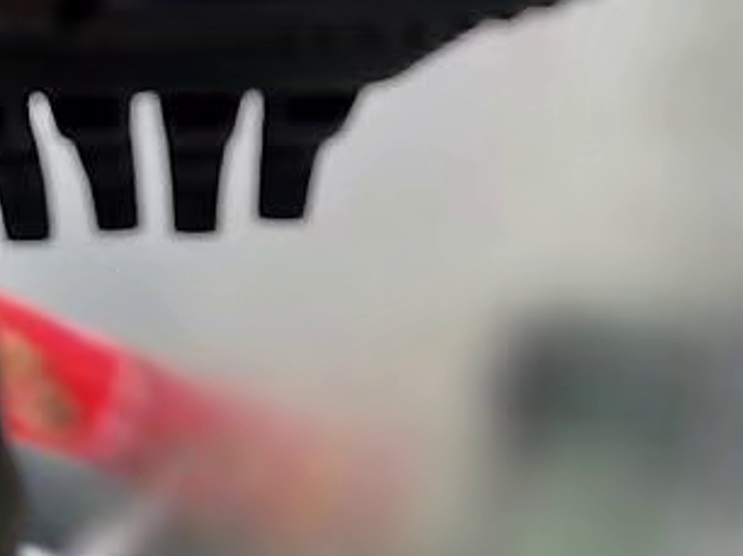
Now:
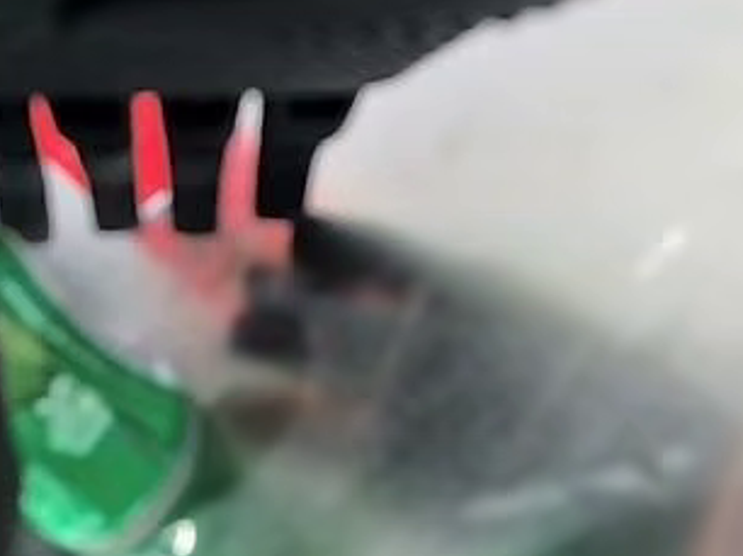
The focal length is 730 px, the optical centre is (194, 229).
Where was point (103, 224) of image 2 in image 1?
on the gripper
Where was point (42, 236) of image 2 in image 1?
on the gripper
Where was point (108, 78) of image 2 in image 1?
on the gripper
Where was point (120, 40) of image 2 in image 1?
on the gripper
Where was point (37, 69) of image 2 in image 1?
on the gripper
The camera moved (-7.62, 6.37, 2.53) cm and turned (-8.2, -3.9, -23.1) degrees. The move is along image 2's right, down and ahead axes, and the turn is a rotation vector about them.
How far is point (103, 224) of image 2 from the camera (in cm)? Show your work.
In image 1: it moves with the camera, so can't triangulate
Estimated depth ≈ 14.2 cm
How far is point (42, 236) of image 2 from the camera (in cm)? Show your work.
In image 1: it moves with the camera, so can't triangulate
Estimated depth ≈ 12.8 cm
